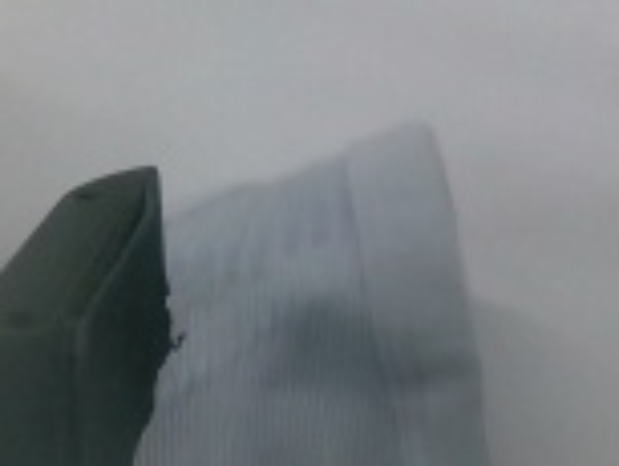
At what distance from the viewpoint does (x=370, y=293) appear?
19.2 centimetres

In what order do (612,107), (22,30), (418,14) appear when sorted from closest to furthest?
(612,107) → (418,14) → (22,30)

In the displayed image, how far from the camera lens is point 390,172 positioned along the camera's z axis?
0.685 feet

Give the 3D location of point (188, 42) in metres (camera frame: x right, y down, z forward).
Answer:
(-0.034, -0.054, 0.247)

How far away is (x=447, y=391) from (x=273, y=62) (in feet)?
0.344

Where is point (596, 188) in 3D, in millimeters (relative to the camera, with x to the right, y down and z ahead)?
(64, -10, 195)

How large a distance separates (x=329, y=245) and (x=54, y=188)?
7.6 centimetres

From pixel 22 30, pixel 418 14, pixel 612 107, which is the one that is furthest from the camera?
pixel 22 30

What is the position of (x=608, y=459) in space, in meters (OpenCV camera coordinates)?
(0.055, 0.042, 0.163)

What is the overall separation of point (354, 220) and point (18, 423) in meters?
0.138

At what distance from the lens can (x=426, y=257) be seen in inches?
7.66

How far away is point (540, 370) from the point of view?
17.5 centimetres

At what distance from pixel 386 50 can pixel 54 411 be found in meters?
0.176

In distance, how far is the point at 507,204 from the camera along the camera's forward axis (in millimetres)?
198

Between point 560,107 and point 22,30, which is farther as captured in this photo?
point 22,30

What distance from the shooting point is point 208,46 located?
9.66 inches

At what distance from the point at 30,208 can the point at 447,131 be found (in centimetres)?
10.7

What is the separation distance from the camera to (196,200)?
216 mm

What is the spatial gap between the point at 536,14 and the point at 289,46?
6.7cm

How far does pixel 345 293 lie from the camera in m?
0.193

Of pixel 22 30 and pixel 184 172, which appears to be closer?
pixel 184 172

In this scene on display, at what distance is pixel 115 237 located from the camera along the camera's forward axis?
8.6cm
